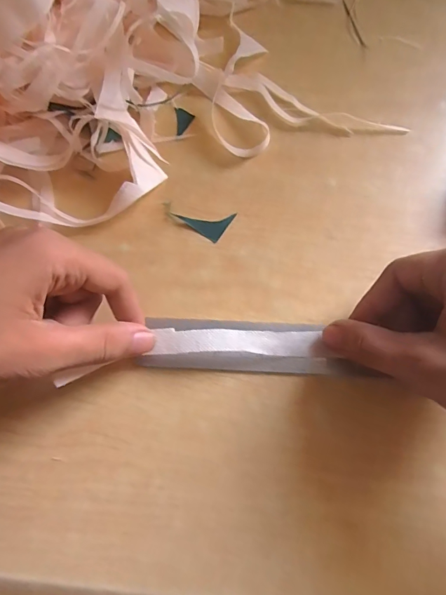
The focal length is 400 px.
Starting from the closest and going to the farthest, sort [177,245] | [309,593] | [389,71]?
[309,593] < [177,245] < [389,71]

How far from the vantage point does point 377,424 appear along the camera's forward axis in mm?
226

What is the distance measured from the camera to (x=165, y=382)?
0.235 meters

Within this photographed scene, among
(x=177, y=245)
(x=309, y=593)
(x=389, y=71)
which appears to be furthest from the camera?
(x=389, y=71)

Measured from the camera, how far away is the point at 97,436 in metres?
0.229

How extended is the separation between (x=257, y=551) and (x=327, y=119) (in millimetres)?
270

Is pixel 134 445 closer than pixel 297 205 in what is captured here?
Yes

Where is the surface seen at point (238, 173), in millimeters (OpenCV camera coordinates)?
(11, -83, 271)

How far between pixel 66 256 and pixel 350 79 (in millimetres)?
239

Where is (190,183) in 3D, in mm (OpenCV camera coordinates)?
(-22, -76, 268)

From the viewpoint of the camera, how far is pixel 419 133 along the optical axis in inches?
10.80

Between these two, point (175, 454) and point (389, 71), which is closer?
point (175, 454)

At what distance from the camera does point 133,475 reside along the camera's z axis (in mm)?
222

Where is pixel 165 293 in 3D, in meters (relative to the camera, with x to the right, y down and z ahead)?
(-0.036, -0.002, 0.249)

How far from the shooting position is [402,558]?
0.691 feet

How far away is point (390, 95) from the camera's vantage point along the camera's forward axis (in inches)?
11.20

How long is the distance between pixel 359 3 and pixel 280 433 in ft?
1.039

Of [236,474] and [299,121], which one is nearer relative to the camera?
[236,474]

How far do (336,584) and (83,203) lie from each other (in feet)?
0.873

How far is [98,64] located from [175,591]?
0.306m

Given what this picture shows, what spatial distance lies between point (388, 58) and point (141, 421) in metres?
0.302

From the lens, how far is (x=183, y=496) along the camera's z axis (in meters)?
0.217

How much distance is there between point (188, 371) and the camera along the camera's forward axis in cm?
23.7
